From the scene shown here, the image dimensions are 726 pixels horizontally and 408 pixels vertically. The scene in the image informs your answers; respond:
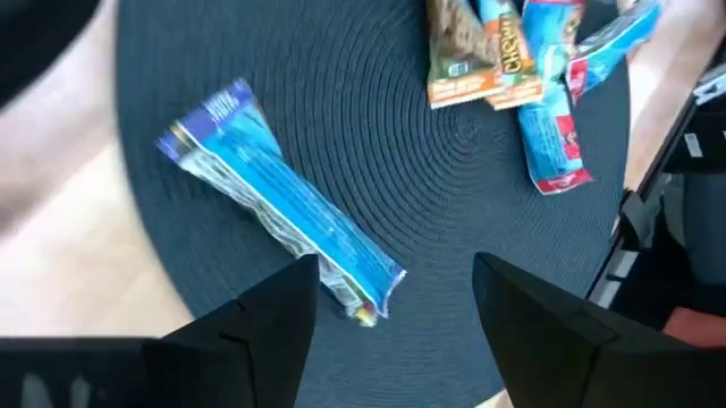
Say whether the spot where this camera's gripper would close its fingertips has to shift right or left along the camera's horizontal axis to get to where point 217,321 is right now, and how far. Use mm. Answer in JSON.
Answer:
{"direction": "left", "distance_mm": 37}

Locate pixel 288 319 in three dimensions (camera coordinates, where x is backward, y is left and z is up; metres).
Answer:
(-0.077, 0.016, -0.023)

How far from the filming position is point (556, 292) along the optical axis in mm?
77

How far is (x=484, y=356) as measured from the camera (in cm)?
26.2

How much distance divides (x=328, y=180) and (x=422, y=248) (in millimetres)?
75

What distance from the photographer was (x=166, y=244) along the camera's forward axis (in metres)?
0.158

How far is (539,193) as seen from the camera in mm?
277

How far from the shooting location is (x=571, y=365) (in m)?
0.064

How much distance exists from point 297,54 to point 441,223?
129 mm

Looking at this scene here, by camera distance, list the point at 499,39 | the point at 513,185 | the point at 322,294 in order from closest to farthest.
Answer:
the point at 322,294, the point at 499,39, the point at 513,185

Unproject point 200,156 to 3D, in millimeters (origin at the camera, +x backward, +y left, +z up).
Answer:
(-140, 63, 19)

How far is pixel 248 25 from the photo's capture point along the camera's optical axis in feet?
0.545

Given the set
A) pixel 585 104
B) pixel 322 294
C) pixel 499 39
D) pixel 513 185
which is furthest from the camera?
pixel 585 104

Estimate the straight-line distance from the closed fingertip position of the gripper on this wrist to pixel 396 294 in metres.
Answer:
0.114

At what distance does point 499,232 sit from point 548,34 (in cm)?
13.3

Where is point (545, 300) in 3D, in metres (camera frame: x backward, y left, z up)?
(-0.074, -0.036, -0.019)

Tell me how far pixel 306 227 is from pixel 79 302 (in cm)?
9.6

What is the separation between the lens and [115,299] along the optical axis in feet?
0.501

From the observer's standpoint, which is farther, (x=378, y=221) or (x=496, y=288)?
(x=378, y=221)

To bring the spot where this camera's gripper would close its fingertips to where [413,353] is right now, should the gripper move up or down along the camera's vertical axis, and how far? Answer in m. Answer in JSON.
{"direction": "down", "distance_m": 0.072}

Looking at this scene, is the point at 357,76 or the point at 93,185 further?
the point at 357,76

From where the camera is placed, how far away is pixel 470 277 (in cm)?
24.8

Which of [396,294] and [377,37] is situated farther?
[396,294]

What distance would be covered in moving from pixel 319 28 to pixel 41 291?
16.4 cm

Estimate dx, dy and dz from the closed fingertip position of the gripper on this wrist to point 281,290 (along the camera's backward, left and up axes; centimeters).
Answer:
(3.0, 2.8, 0.1)

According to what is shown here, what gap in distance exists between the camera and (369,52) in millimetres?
197

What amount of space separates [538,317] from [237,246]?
13.7cm
